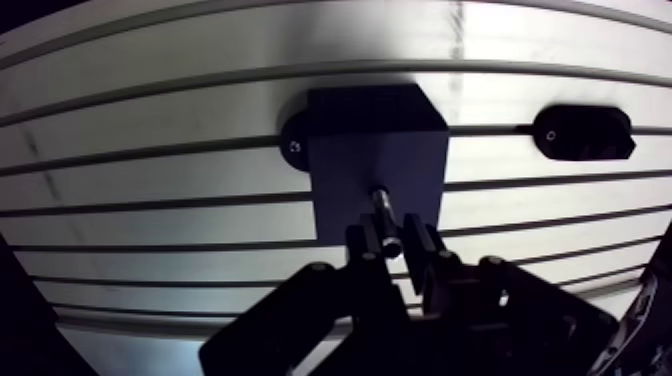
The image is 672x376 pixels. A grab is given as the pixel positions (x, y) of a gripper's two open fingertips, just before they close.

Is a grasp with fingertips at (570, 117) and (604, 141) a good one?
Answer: No

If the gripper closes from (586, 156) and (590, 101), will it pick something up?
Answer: Yes

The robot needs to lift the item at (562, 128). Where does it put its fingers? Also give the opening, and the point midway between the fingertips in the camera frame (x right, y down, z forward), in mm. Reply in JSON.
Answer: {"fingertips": [[584, 87], [591, 166]], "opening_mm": 79, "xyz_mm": [215, -50, 250]}

